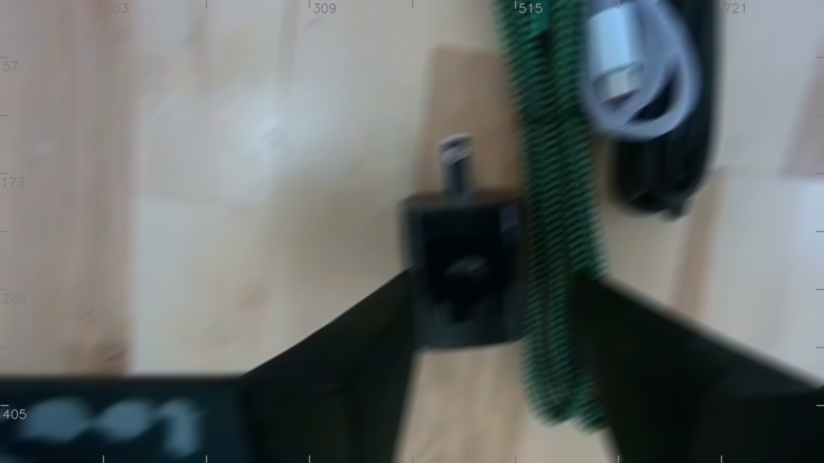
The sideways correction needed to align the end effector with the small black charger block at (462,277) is 0.01 m left.
